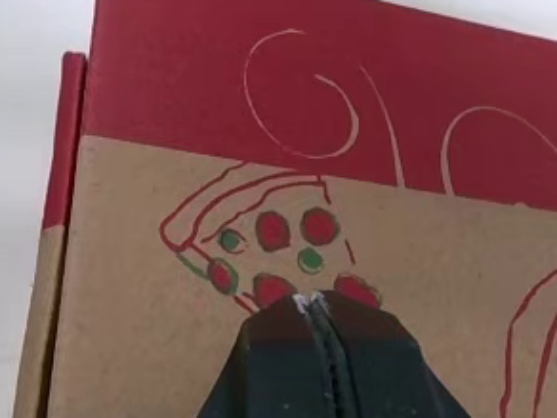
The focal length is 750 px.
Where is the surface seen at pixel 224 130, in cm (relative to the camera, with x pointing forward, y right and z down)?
(12.2, -0.9, -1.3)

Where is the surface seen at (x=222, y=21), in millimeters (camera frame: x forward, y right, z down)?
(136, -10, -33)

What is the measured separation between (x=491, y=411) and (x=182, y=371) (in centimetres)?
4.6

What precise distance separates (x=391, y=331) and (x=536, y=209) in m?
0.064

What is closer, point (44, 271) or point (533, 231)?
point (44, 271)

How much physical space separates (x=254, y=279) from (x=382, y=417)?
4.5 cm

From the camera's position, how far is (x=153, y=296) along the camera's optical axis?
0.335ft

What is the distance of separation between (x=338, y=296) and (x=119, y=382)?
30 millimetres

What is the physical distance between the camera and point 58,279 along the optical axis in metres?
0.101

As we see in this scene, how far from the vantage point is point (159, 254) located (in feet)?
0.348

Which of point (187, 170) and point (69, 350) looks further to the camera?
point (187, 170)

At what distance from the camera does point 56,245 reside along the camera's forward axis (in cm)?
10.4

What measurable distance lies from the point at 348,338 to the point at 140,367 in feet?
0.103

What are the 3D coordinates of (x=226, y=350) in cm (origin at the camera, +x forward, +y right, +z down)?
(10.1, -0.7, 1.9)

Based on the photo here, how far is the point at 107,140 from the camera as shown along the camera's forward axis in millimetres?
114

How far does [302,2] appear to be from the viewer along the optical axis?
14.5 centimetres

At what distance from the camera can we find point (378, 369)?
7.3 centimetres

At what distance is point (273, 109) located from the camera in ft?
0.421

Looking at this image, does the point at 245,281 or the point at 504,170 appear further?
the point at 504,170

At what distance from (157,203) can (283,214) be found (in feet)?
0.065

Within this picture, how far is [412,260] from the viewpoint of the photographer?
0.393ft
